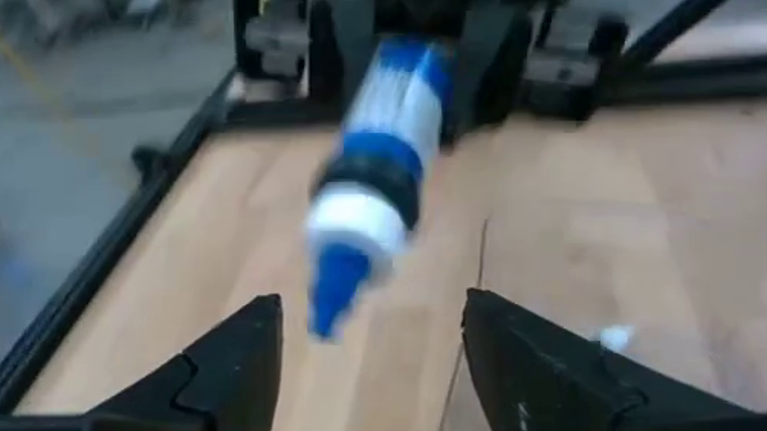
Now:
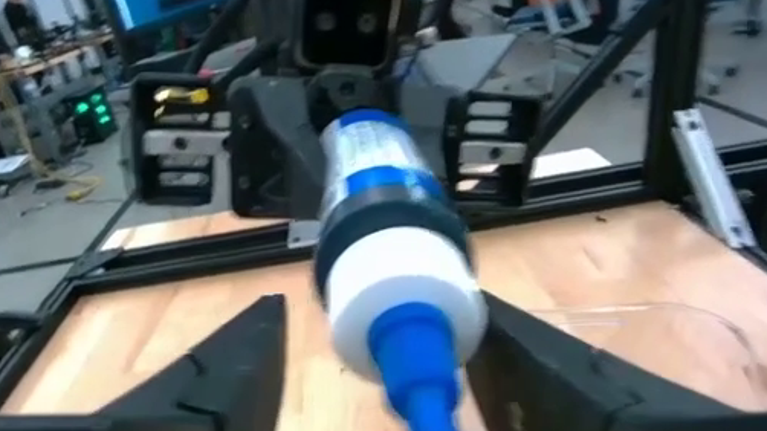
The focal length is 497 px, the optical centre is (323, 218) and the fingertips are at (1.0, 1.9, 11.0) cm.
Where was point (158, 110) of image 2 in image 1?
[260, 6]
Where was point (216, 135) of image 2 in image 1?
[303, 39]
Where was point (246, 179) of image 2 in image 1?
[322, 78]
